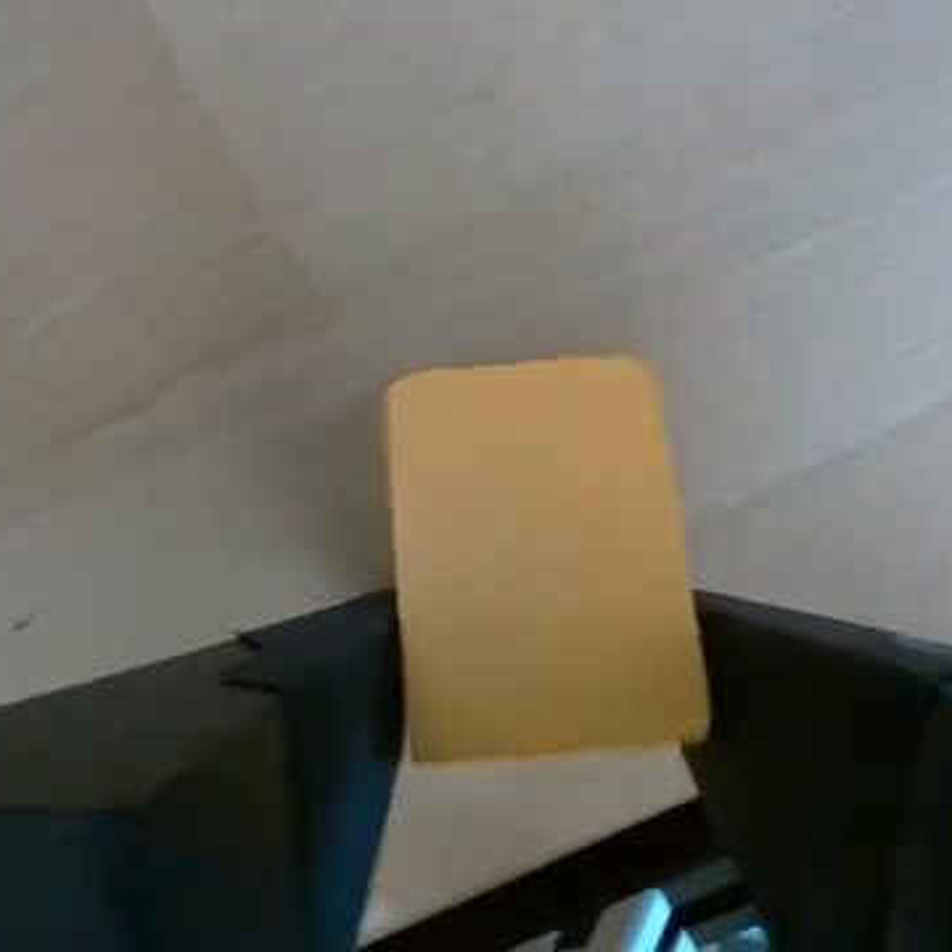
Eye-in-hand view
**open gripper how much for the orange block?**
1.2 inches.

